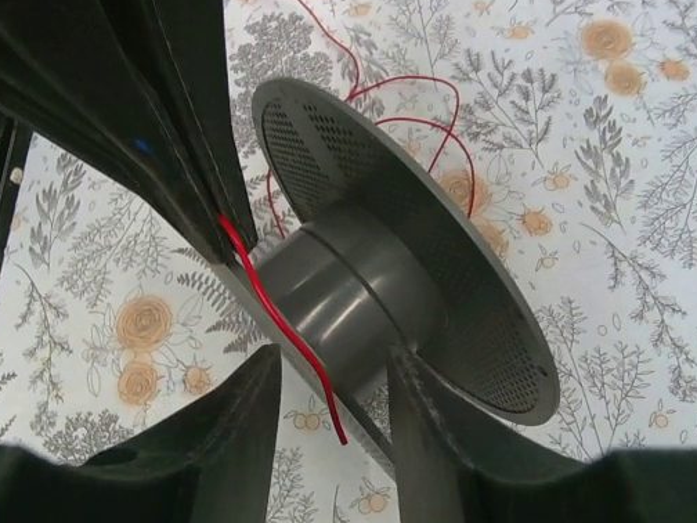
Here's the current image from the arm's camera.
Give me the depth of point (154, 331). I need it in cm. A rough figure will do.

36 cm.

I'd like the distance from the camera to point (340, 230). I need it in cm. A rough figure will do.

21 cm.

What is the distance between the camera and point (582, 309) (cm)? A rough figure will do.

35 cm.

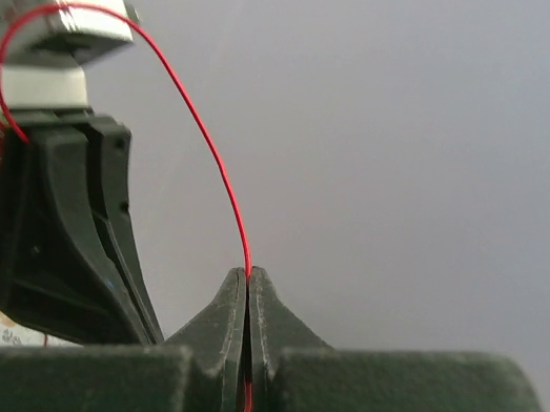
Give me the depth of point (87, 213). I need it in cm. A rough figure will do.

18 cm.

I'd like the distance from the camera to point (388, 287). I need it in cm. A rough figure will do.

73 cm.

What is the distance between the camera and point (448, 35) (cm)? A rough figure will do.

65 cm.

